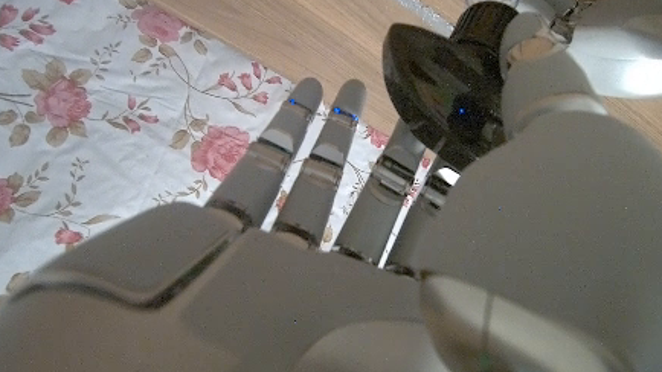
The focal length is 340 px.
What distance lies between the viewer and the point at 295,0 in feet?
1.311

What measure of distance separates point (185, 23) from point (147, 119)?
150 mm

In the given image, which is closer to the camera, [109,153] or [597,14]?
[597,14]

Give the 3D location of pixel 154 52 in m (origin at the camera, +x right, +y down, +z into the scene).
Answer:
(-0.246, -0.177, 0.518)

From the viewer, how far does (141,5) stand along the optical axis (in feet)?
1.707

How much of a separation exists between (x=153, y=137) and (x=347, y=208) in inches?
11.71

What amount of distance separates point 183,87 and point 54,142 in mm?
161

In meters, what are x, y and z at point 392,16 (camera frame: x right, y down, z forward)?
(0.070, -0.174, 0.363)

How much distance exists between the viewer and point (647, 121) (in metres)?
0.356

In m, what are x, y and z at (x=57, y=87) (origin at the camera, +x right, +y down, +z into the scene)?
(-0.340, -0.116, 0.477)

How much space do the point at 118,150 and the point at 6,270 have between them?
16.3cm

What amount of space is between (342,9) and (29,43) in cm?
39.5

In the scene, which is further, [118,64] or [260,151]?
[118,64]

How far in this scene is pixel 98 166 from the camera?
47.5cm

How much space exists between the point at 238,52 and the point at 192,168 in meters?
0.179

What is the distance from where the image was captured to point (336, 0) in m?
0.377

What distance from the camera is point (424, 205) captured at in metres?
0.129

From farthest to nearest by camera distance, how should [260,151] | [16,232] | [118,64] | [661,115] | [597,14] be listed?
[118,64] → [16,232] → [661,115] → [597,14] → [260,151]

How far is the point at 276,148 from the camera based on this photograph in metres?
0.125

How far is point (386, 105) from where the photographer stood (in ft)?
1.722

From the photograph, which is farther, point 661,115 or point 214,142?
point 214,142

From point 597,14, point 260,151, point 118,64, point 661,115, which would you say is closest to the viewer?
point 260,151

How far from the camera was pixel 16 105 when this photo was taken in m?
0.461
